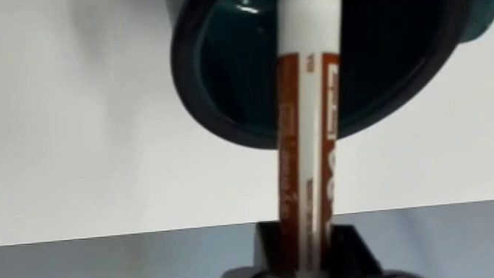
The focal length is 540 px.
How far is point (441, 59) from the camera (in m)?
0.194
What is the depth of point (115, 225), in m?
0.399
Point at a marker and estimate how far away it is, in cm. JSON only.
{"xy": [309, 148], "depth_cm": 15.2}
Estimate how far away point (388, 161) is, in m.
0.394
